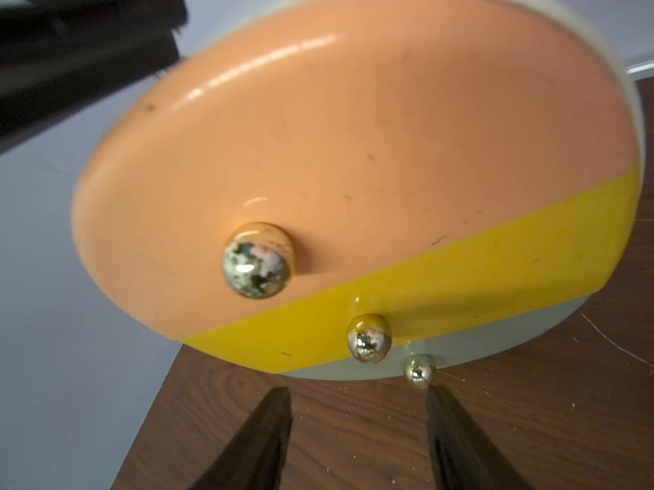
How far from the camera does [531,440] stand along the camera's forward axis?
181mm

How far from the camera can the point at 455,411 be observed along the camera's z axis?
7.2cm

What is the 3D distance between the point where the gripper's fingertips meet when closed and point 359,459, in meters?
0.192

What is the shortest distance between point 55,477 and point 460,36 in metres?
0.643

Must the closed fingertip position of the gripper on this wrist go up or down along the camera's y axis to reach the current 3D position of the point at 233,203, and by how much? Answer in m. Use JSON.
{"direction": "up", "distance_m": 0.060}

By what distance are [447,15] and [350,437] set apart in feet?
0.952

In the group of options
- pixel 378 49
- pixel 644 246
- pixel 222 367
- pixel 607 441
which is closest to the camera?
pixel 378 49

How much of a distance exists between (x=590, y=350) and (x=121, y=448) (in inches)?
24.95

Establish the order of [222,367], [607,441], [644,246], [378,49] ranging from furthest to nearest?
[222,367], [644,246], [607,441], [378,49]

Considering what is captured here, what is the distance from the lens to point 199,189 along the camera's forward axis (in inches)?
2.51

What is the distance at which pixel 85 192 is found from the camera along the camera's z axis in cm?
7.0

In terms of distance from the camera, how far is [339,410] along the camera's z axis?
10.67 inches

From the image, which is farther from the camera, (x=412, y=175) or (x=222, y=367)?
(x=222, y=367)

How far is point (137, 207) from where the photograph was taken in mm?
69

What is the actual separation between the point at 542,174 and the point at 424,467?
0.235 metres

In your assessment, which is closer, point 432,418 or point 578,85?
point 578,85

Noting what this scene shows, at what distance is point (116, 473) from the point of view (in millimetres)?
457

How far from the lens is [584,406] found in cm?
17.3

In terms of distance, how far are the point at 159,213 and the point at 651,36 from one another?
0.444m

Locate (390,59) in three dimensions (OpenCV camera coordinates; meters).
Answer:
(0.011, -0.030, 0.047)

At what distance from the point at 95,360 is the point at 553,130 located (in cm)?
58.9

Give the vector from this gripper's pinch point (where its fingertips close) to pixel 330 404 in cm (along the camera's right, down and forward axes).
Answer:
(-0.2, 10.1, 18.5)

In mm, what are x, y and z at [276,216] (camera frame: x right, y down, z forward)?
(-12, -6, 67)

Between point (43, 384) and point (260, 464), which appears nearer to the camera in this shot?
point (260, 464)

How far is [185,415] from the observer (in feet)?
1.303

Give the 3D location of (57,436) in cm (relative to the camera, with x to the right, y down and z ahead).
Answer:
(-38.0, 25.3, 41.2)

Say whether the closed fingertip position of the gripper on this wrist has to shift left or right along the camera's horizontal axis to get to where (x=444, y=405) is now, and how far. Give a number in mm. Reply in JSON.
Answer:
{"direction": "right", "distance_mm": 26}
